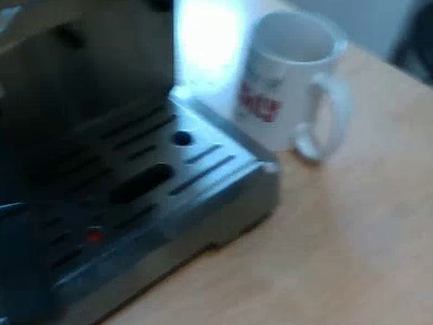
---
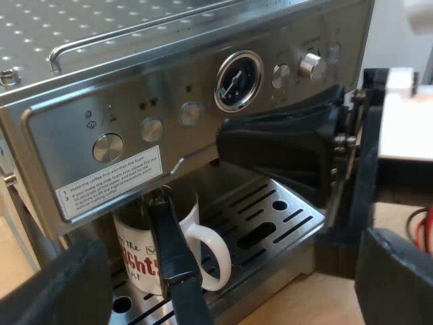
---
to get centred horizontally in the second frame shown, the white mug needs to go right.
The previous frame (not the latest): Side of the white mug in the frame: right.
